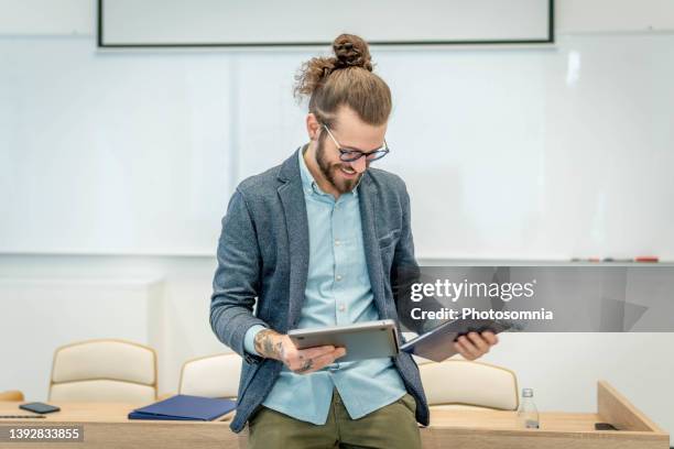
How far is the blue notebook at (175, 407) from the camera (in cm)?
276.4
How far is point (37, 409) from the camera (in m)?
3.00
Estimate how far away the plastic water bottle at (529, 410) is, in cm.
272.5
